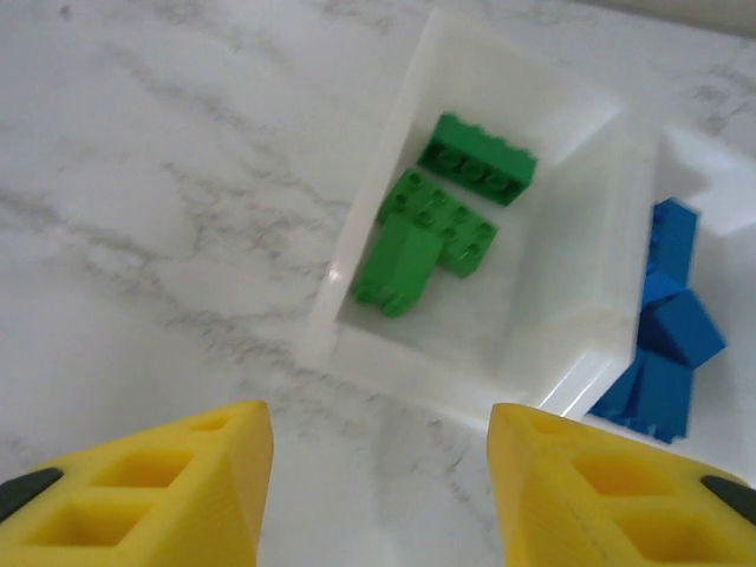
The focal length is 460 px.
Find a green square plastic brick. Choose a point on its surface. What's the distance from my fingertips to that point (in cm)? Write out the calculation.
Where the fingertips would meet: at (381, 425), depth ~ 9.5 cm
Green square plastic brick: at (395, 274), depth ~ 22.9 cm
Forward = object depth - fingertip depth = 22.9 - 9.5 = 13.4 cm
Right of the fingertips ~ 0.8 cm
Down from the fingertips ~ -3.3 cm
Distance = sqrt(forward**2 + right**2 + down**2) = sqrt(13.4**2 + 0.8**2 + (-3.3)**2) = 13.8 cm
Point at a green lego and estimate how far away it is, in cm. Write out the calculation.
Position in the image: (463, 154)
Opposite edges: (431, 137), (527, 185)
Apparent size = sqrt((527 - 431)**2 + (185 - 137)**2) = 107 px
True size ~ 6.2 cm
Depth = focal length * true size / apparent size = 460 * 6.2 / 107 = 26.7 cm
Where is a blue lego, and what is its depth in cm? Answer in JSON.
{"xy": [676, 327], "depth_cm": 25.8}
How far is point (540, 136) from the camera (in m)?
0.27
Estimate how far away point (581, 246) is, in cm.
23.2
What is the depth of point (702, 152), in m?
0.24
